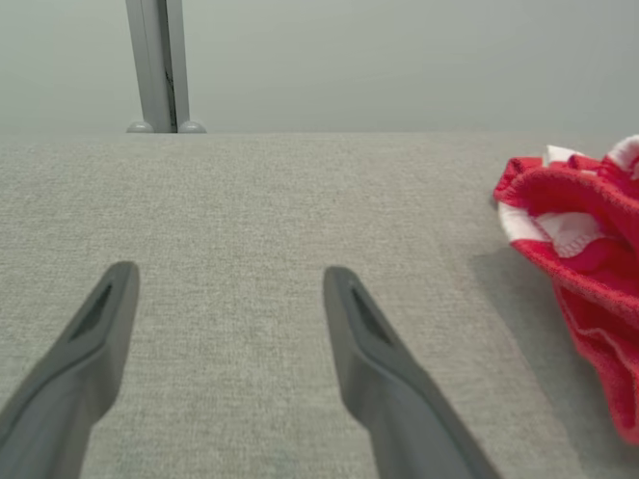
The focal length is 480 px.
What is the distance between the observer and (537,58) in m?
0.611

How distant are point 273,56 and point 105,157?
1.114 feet

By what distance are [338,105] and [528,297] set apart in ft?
1.494

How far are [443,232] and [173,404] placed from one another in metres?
0.159

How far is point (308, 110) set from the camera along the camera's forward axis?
622 millimetres

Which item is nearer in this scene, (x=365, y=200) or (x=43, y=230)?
(x=43, y=230)

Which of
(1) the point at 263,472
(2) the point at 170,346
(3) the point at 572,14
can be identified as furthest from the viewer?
(3) the point at 572,14

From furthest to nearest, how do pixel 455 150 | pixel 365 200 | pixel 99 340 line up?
pixel 455 150 > pixel 365 200 > pixel 99 340

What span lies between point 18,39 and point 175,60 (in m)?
0.193

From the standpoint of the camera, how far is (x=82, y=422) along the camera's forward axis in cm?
6.9

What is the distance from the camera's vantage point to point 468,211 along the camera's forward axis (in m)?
0.269

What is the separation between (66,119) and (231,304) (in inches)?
20.92

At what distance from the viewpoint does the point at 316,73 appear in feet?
1.950

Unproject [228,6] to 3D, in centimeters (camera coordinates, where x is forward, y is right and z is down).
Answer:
(53.7, -10.5, -27.0)

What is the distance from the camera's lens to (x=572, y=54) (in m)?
0.612

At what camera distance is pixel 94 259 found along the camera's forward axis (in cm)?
20.1

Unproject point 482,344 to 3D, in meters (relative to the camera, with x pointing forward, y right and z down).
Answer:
(0.191, 0.061, 0.040)

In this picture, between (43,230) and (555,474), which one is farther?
(43,230)

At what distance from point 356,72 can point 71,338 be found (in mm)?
573

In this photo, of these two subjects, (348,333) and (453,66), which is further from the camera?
(453,66)

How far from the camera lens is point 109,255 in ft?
0.668

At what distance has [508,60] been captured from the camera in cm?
60.9

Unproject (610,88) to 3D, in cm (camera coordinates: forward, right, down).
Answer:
(64.0, 35.2, -18.5)
